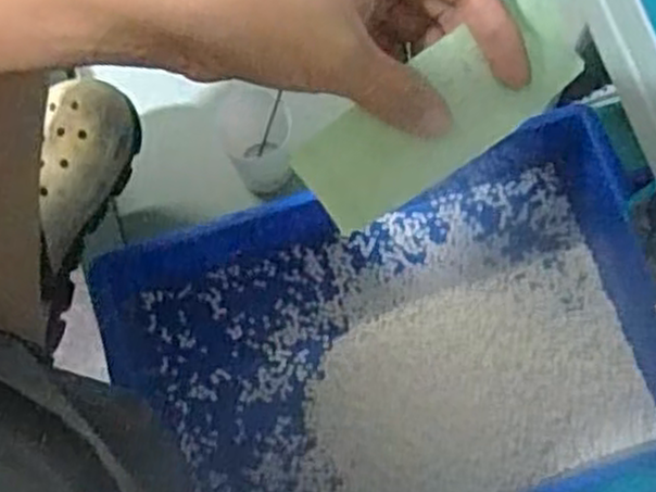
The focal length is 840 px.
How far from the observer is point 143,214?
783mm

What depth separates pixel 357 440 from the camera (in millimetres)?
661

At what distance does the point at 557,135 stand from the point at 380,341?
217mm

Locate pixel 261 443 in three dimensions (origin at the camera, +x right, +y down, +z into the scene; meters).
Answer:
(-0.053, 0.158, 0.670)

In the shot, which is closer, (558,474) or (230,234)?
(558,474)

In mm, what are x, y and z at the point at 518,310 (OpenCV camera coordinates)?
(158, 53, 682)

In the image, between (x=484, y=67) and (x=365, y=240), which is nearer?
(x=484, y=67)

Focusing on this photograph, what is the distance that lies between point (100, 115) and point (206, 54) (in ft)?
1.287

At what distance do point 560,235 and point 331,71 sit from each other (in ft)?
1.516

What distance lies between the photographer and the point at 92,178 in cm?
66.7

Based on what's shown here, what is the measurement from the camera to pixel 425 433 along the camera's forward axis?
651mm

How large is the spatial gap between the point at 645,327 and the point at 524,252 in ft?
0.383

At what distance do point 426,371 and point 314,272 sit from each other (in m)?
0.126

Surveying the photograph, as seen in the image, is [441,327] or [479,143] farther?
[441,327]

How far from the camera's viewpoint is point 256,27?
0.911 ft

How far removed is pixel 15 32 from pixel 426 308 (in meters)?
0.450

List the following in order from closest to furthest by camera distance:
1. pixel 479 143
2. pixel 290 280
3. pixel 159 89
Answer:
pixel 479 143 → pixel 290 280 → pixel 159 89

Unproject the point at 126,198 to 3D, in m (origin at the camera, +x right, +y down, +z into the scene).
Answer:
(-0.185, -0.044, 0.785)

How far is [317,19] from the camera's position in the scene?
27.6 cm

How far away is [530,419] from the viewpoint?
0.651 m

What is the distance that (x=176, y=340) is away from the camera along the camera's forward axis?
695 millimetres

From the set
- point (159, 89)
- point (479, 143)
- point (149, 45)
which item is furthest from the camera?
point (159, 89)

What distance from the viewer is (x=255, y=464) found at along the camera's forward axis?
0.667m
